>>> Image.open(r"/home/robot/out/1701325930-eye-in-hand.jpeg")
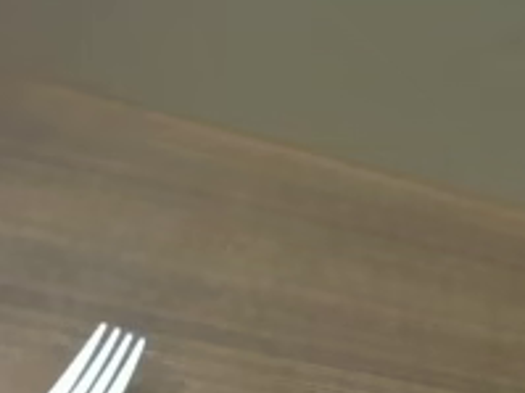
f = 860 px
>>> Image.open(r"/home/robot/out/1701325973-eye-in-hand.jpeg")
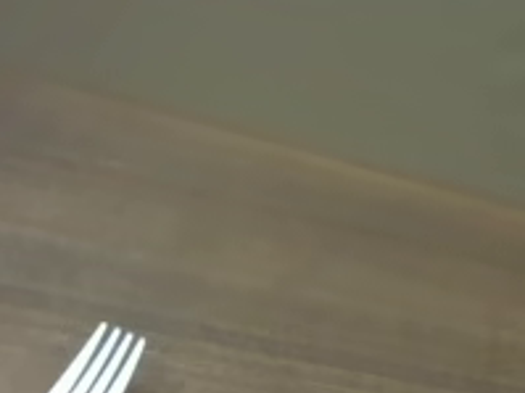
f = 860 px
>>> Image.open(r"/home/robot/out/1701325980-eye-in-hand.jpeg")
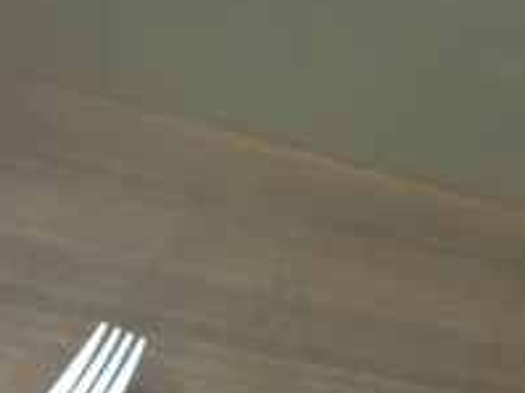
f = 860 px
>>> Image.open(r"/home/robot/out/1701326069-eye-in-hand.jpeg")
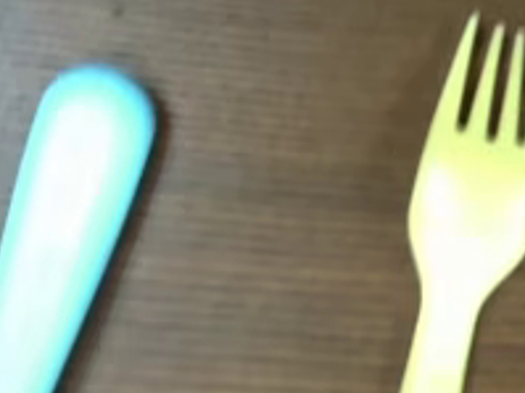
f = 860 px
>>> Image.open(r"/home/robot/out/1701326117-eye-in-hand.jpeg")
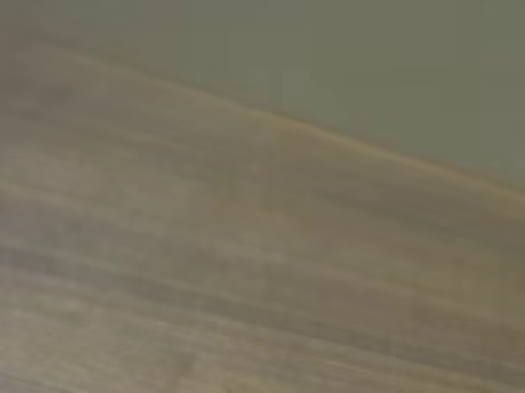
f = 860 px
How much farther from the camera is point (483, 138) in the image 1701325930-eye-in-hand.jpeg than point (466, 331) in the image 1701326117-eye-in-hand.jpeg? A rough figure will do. 16 centimeters
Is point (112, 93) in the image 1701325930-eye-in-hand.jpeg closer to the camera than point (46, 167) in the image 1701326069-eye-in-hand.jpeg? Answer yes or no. No
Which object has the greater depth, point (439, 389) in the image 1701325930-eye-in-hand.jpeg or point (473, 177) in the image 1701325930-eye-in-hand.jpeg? Point (473, 177) in the image 1701325930-eye-in-hand.jpeg
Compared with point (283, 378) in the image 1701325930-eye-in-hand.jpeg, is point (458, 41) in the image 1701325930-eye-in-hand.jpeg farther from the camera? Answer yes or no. Yes
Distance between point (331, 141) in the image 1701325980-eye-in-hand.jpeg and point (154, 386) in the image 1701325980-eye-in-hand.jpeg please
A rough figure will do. 29 centimeters
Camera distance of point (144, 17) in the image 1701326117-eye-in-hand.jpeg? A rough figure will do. 64 centimeters
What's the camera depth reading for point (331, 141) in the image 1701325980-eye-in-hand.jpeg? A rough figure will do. 63 centimeters
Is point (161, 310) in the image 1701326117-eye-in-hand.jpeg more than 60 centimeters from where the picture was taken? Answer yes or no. No
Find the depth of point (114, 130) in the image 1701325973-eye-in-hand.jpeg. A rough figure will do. 60 centimeters
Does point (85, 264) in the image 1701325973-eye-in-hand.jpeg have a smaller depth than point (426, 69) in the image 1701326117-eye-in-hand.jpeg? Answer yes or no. Yes
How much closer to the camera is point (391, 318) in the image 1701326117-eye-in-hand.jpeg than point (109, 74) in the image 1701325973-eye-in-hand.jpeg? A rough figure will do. 21 centimeters
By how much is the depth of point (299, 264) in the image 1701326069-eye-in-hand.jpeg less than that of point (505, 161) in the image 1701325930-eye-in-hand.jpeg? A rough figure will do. 42 centimeters
